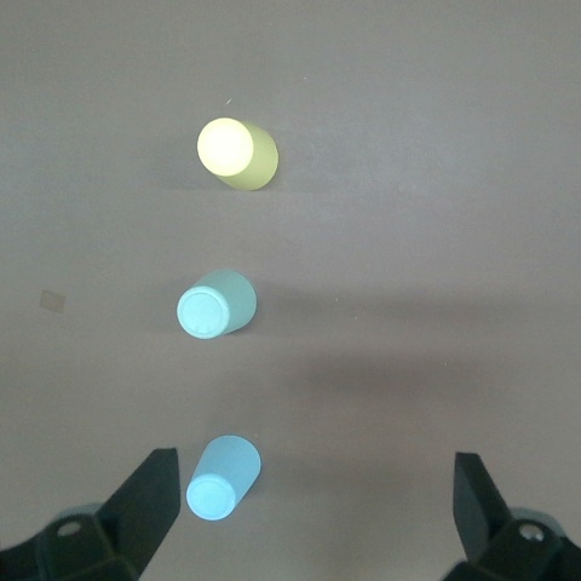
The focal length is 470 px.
Before the grasp: does the light blue cup at (225, 472) fit within a 5 inches grip aperture? (yes/no)

yes

Compute the depth of the light blue cup at (225, 472) in camera coordinates. (Unit: inches)

20.6 inches

Give me the longest visible dimension of the light blue cup at (225, 472). (Unit: inches)

4.0 inches

